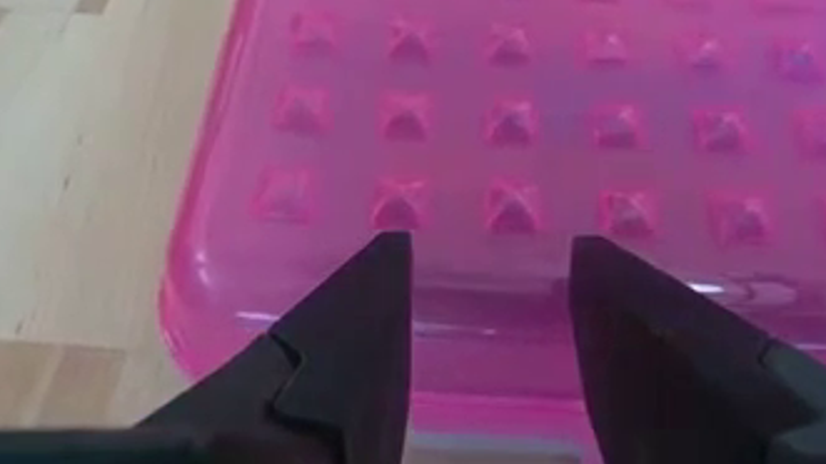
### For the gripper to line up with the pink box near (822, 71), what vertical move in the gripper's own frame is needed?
Up: 1.6 cm.

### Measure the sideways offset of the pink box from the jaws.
Right: 6.0 cm.

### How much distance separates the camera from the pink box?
14.0 cm.

